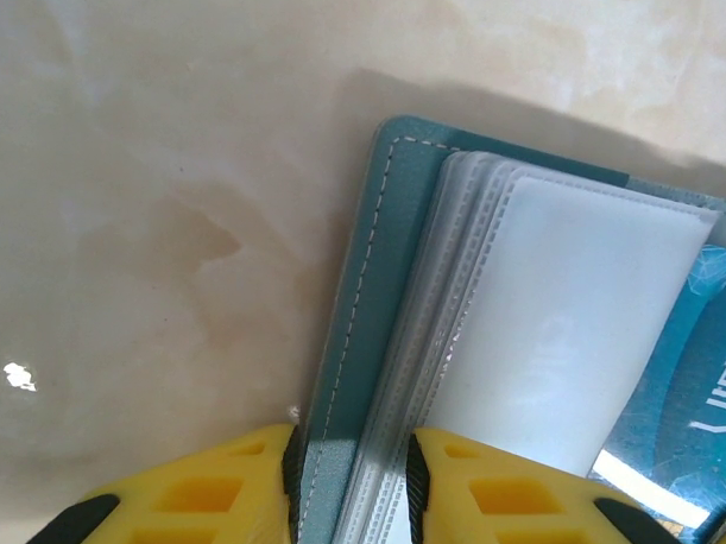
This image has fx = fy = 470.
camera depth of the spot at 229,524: 6 cm.
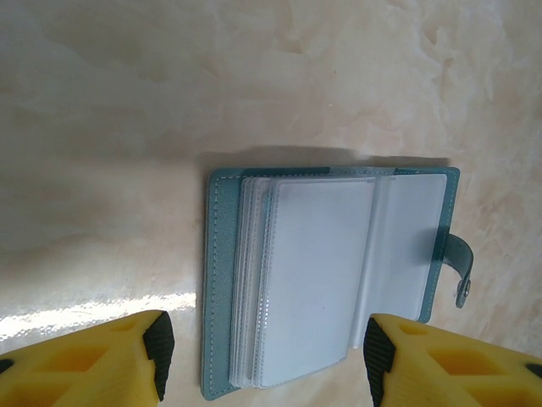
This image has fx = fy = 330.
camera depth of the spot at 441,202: 19 cm.
